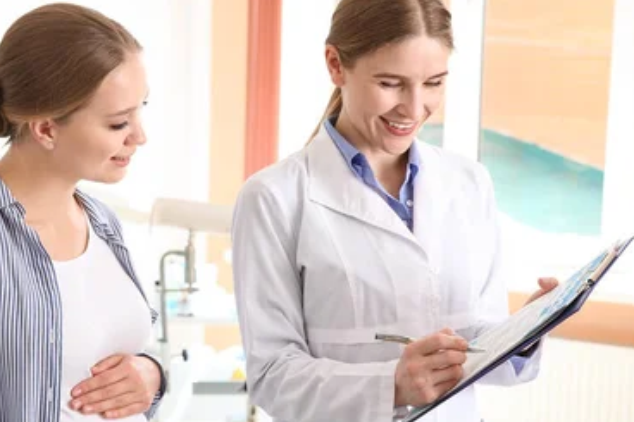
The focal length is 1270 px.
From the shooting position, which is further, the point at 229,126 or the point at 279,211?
the point at 229,126

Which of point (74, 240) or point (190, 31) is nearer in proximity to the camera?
point (74, 240)

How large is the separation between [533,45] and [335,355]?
3.01m

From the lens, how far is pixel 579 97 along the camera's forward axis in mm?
4390

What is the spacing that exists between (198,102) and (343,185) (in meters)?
3.21

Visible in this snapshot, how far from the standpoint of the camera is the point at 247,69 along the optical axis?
4709 millimetres

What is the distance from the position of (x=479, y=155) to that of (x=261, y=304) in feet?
10.2

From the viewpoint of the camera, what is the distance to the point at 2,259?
135cm

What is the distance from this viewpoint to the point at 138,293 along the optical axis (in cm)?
153

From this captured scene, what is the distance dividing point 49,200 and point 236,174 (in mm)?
3325

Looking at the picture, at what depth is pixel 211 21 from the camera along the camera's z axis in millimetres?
4815

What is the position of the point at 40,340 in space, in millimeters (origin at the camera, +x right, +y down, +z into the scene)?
(-298, 139, 1359)

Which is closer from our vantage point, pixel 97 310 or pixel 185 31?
pixel 97 310

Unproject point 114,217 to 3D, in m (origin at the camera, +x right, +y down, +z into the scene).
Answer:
(-0.25, 0.01, 1.58)

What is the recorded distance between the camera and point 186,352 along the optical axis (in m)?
3.57

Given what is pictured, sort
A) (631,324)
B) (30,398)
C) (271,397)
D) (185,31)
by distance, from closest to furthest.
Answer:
(30,398) < (271,397) < (631,324) < (185,31)

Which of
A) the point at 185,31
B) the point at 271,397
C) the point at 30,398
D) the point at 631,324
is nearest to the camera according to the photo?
the point at 30,398

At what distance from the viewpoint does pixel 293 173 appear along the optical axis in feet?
5.53

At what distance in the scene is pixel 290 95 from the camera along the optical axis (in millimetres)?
4849

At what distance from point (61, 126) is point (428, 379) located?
1.66ft

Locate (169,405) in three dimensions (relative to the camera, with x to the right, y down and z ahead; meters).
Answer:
(-0.40, 0.53, 3.46)

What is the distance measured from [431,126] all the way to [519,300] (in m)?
0.79

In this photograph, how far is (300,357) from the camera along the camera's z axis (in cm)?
159
